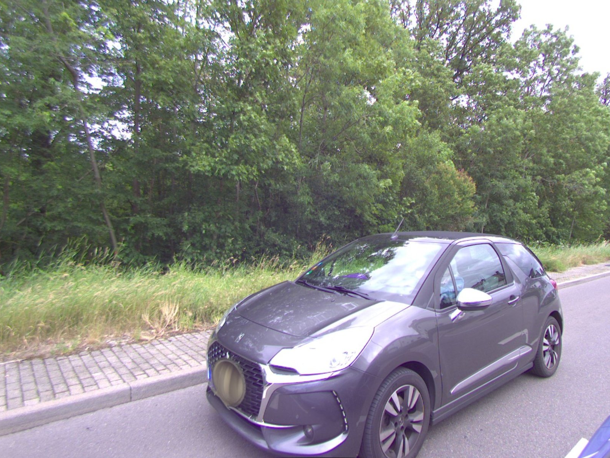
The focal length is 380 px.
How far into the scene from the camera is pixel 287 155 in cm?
1096

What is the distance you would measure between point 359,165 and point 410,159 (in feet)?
17.5

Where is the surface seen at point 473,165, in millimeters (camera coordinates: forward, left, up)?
(23499, -10666, 3890)

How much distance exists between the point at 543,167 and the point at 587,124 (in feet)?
15.0

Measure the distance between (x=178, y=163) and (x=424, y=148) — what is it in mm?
11049

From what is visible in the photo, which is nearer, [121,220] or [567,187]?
[121,220]

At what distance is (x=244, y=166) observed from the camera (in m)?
10.5

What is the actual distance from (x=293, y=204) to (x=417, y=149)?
267 inches

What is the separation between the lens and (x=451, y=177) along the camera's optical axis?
16539mm

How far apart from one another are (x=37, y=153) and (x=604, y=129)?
3426cm

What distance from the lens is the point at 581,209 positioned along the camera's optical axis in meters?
26.9

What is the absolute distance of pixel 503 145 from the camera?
20.8 m

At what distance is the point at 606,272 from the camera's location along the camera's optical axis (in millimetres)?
12478

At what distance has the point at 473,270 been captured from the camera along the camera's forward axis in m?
3.96

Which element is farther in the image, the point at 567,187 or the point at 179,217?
the point at 567,187

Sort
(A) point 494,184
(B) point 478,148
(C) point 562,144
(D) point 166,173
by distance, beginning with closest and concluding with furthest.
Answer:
(D) point 166,173 → (A) point 494,184 → (B) point 478,148 → (C) point 562,144

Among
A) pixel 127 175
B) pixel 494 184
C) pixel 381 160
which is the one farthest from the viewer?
pixel 494 184

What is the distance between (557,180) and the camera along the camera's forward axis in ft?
74.4

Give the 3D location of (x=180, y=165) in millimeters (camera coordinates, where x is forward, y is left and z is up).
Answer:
(11548, 3746, 1827)

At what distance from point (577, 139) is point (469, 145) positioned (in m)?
7.97

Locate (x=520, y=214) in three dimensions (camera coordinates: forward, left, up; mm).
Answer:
(22736, -13245, 862)

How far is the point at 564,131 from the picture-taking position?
2696 centimetres

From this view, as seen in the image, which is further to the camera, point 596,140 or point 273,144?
point 596,140
